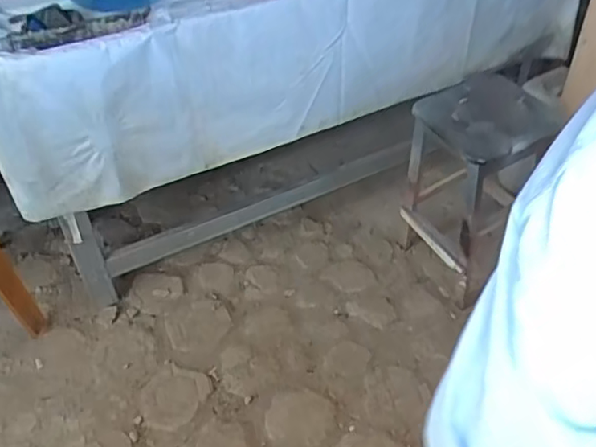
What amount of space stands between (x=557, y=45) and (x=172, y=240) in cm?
164.6

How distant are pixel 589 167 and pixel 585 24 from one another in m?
1.482

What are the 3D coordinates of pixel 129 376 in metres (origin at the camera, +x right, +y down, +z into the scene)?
(-0.461, 0.419, 1.550)

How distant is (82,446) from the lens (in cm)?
140.7

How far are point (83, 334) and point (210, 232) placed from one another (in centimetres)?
48.4

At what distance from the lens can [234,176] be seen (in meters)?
2.051

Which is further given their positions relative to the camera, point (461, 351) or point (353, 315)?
point (353, 315)

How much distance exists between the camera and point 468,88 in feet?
5.231

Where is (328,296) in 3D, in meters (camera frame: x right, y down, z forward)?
(0.095, 0.224, 1.742)

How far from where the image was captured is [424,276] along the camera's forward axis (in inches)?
71.64

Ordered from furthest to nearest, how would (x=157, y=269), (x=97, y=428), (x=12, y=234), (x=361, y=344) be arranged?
(x=12, y=234)
(x=157, y=269)
(x=361, y=344)
(x=97, y=428)

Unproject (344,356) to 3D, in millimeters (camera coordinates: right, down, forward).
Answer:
(132, 374, 1591)

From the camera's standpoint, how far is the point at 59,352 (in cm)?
165.9

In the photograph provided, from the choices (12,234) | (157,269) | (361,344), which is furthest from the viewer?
(12,234)

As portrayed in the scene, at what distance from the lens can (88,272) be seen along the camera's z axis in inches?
65.36

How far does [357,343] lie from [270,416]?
337 mm

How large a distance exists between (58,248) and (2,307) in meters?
0.265

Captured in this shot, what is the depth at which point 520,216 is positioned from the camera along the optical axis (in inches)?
12.13

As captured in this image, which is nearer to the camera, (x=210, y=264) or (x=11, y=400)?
(x=11, y=400)

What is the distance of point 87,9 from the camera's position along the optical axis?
58.51 inches

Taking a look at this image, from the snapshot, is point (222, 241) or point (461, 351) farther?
point (222, 241)

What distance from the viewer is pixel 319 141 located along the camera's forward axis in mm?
2195

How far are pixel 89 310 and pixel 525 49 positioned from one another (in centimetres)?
179.2
